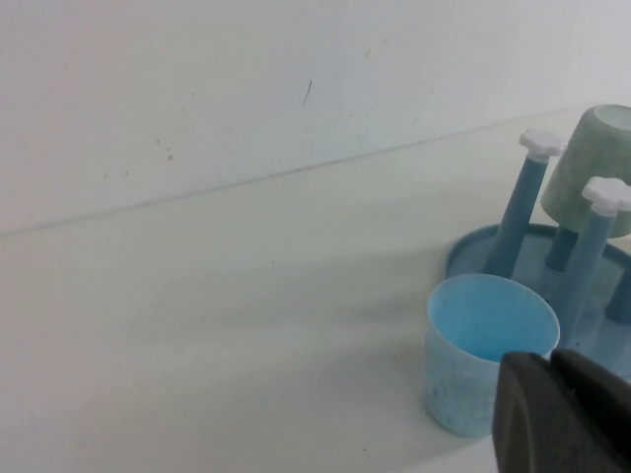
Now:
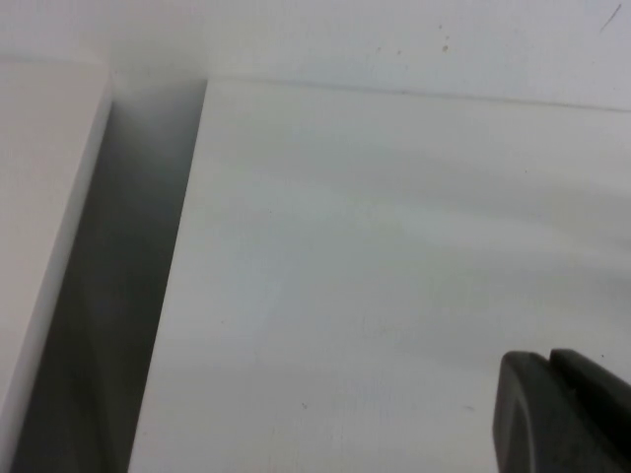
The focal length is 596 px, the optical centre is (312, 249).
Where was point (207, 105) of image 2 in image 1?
out of view
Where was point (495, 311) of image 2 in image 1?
[252, 429]
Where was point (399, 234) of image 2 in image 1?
[151, 380]
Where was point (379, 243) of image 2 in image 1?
[132, 400]
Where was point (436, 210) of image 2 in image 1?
[181, 338]
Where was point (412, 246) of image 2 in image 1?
[166, 390]
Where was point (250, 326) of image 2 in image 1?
out of view
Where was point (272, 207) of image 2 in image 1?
[14, 404]
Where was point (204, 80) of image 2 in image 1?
out of view
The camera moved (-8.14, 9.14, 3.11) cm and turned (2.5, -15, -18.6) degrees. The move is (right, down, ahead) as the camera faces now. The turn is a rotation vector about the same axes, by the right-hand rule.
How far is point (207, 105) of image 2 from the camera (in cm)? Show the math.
Match in image 1: out of view, so can't triangulate
Depth by eye ≈ 44.5 cm
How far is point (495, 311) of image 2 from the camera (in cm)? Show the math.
Match in image 1: (252, 429)
Lens distortion: small
With the camera's turn undone = (252, 429) rotated by (-2.5, 15, 18.6) degrees = (347, 453)
Shift in x = 347 - 495 = -148 px
Pixels from centre = 347 - 312 = 35 px
Depth = (focal length × move right - pixels from centre × move ahead) / shift = (596 × (-8.14) - 35 × 3.11) / (-148) = (-4851.44 - 108.85) / (-148) = -4960.29 / (-148) = 33.5 cm
